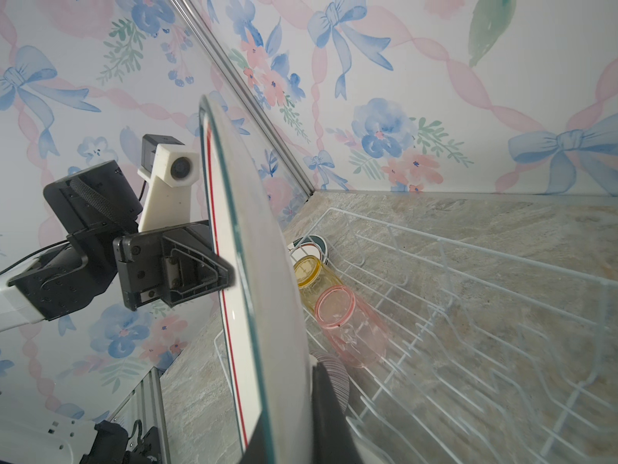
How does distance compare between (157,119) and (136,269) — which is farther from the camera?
(157,119)

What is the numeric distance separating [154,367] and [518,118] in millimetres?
991

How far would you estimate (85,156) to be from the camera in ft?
1.957

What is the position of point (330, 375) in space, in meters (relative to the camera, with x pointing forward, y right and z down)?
(0.372, 0.030, 0.192)

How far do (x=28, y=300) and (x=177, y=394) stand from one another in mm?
444

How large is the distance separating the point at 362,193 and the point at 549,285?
17.99 inches

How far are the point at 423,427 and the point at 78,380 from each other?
31.89 inches

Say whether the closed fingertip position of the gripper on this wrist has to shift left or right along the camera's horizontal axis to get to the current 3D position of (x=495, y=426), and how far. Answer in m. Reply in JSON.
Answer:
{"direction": "right", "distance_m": 0.201}

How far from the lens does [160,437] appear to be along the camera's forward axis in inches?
20.89

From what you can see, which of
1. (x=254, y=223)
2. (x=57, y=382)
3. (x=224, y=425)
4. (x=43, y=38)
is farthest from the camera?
(x=57, y=382)

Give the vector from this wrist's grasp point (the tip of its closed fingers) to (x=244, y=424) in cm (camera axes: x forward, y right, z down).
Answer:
(7.0, -3.7, 6.4)

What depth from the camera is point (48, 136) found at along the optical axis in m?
0.554

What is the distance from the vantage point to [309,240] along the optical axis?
0.680 metres

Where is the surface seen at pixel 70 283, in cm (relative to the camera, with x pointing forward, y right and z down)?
(27.4, -25.9, 5.2)

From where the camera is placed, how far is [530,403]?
0.913 ft

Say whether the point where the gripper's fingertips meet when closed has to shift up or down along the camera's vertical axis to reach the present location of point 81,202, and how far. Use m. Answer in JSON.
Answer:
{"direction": "up", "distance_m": 0.078}

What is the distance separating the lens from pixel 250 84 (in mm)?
766

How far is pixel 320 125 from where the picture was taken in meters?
0.697

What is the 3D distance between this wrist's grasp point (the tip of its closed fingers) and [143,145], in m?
0.232

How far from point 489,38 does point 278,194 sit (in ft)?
2.207

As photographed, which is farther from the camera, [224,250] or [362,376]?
[362,376]

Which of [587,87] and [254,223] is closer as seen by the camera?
[254,223]

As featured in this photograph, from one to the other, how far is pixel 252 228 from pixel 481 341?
0.379m

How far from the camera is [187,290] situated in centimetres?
23.1

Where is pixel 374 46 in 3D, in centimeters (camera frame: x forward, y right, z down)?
(45.7, 11.3, -30.4)

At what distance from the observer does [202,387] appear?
1.885 ft

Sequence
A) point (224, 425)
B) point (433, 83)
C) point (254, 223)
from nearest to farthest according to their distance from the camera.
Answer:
point (254, 223) → point (433, 83) → point (224, 425)
